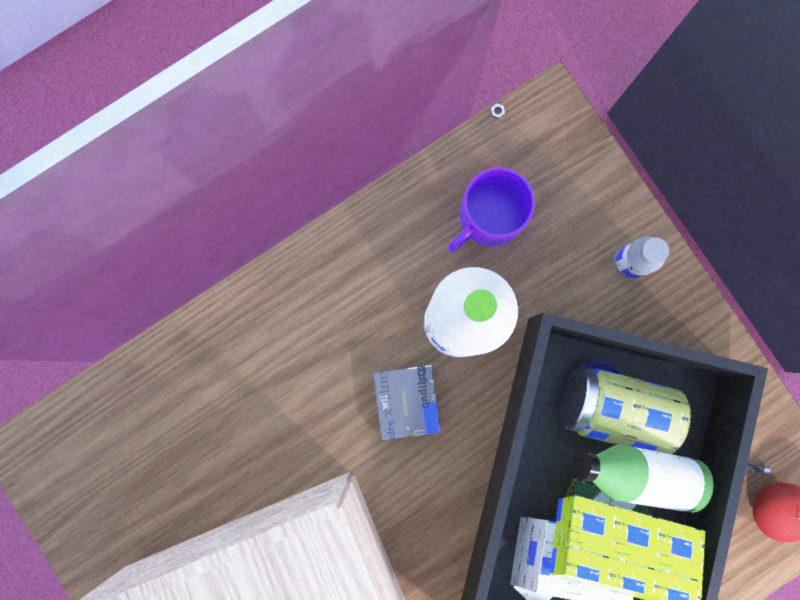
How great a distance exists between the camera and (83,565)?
111.0 cm

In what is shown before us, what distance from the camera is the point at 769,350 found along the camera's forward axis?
2.05m

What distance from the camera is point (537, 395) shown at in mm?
1122

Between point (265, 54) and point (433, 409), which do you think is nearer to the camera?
point (265, 54)

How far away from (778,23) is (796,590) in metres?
1.32

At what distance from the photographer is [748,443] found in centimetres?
100.2

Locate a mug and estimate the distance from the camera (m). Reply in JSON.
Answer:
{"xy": [494, 208], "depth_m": 1.139}

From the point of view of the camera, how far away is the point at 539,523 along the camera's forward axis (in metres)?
1.00

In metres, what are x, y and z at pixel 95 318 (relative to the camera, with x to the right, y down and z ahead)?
(-0.510, 0.031, 1.498)

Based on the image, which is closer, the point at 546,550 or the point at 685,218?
the point at 546,550

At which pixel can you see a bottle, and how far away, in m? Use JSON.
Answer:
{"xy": [641, 257], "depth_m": 1.036}

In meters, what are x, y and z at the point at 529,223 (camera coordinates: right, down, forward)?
(0.165, -0.098, 1.141)

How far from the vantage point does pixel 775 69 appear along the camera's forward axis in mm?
1368

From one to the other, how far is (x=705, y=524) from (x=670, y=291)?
288 millimetres

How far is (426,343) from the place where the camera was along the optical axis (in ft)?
3.71

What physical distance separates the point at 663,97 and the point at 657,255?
2.814 ft

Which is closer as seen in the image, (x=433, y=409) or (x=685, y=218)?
(x=433, y=409)

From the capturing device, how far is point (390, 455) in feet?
3.67

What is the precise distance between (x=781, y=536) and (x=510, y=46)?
137.9 cm
